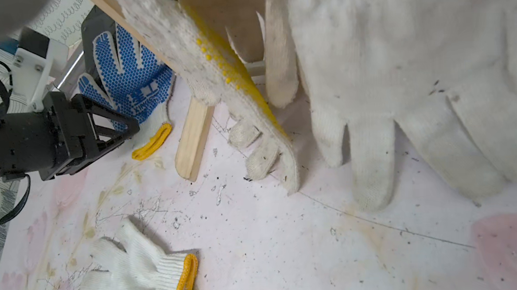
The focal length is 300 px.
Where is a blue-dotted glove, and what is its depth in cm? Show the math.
Location: (137, 81)
Opposite edges: (93, 41), (169, 133)
Span in pixels = √((169 − 93)² + (133 − 41)²) = 119 px
Real span ≈ 16.2 cm
Distance = focal length × real span / span in pixels = 300 × 16.2 / 119 = 40.8 cm
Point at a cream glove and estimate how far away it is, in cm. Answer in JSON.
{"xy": [202, 59], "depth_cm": 16.0}
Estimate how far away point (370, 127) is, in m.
0.188
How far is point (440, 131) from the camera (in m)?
0.183
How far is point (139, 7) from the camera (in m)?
0.143
